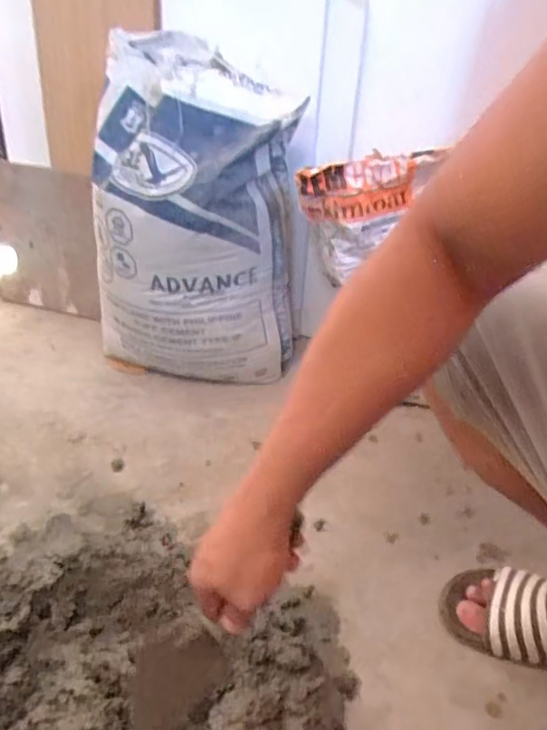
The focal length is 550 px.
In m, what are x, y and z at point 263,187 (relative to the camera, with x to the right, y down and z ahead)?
(-0.016, -0.275, 0.848)

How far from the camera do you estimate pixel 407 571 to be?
28.56 inches

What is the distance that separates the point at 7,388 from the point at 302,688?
0.757 meters

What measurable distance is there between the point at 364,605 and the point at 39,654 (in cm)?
38.3

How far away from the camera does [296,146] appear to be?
91.4 cm

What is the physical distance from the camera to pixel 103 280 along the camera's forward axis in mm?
981

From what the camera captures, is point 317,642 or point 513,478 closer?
point 513,478

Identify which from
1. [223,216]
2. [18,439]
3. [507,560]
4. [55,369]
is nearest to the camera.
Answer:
[507,560]

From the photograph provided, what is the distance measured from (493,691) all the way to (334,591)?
0.661 feet

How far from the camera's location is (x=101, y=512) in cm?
79.9

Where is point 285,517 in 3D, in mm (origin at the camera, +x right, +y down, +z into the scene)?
(9, 112, 399)

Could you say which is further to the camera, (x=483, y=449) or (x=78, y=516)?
(x=78, y=516)

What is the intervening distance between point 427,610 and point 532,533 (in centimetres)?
19.4

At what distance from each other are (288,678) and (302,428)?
1.052ft

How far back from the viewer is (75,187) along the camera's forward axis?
109.6 cm

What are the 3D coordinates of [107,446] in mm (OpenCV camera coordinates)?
(-273, 134, 896)

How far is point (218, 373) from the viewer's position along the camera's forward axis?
3.294 ft

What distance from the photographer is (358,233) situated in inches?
31.49

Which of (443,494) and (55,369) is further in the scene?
(55,369)

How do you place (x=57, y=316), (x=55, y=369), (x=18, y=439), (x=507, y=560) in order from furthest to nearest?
(x=57, y=316) > (x=55, y=369) > (x=18, y=439) > (x=507, y=560)

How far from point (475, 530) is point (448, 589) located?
11.5cm

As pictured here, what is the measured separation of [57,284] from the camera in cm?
120.9

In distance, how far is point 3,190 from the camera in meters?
1.207
